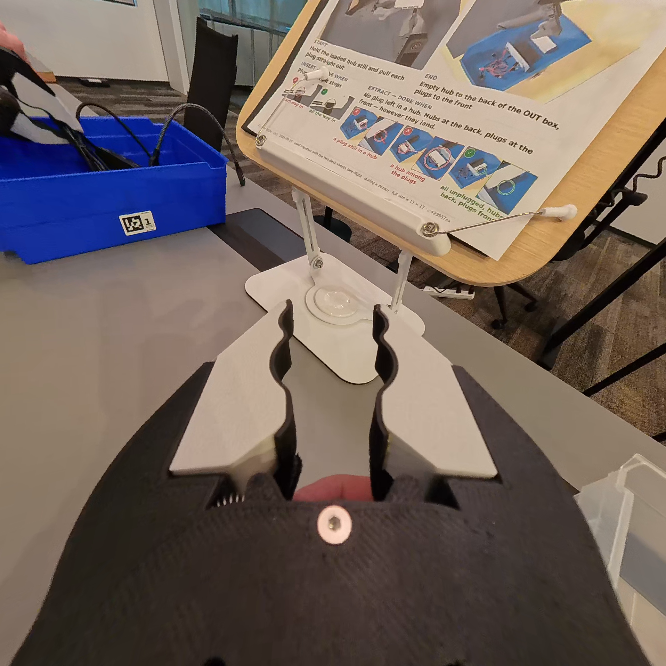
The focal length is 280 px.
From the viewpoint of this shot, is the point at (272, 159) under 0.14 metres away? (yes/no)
no
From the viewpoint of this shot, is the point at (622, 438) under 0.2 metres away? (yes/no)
no
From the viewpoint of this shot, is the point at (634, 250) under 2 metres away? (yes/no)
no
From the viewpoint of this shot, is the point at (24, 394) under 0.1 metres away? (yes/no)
no
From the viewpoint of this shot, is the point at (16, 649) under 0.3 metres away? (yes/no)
yes
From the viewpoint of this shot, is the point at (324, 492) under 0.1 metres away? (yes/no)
no
